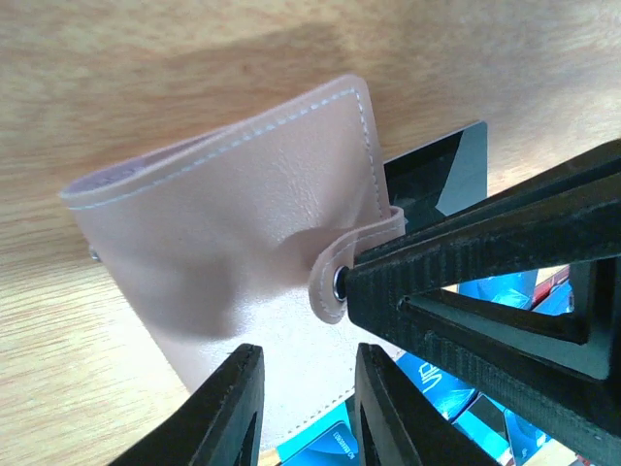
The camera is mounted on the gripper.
Relative to the camera, the surface at [30, 248] sits at a depth of 3.5in.
Relative to the camera, the surface at [138, 412] sits at a depth of 4.8in.
Relative to the camera, the surface at [423, 67] sits at a depth of 4.6in.
Relative to the camera, the surface at [332, 402] sits at a depth of 5.1in.
